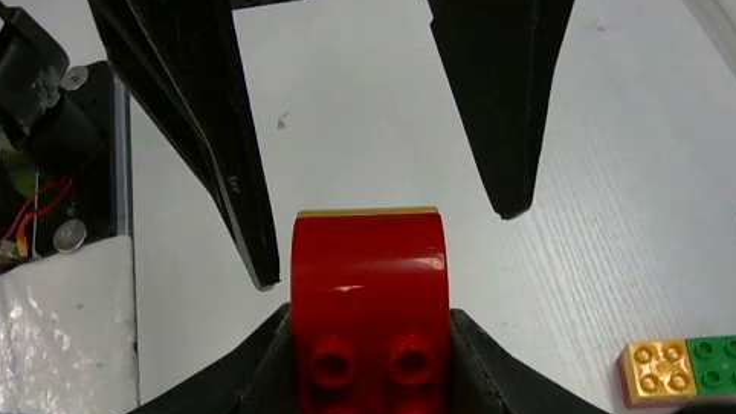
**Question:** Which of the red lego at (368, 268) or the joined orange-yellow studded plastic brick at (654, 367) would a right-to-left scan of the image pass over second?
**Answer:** the red lego

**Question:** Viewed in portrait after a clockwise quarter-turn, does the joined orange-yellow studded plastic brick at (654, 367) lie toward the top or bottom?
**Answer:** bottom

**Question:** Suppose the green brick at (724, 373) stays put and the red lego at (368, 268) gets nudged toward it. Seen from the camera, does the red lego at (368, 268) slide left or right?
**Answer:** right

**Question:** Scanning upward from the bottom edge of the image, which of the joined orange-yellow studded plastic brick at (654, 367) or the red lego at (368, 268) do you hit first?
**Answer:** the joined orange-yellow studded plastic brick

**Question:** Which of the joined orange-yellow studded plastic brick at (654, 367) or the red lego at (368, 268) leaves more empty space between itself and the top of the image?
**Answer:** the joined orange-yellow studded plastic brick

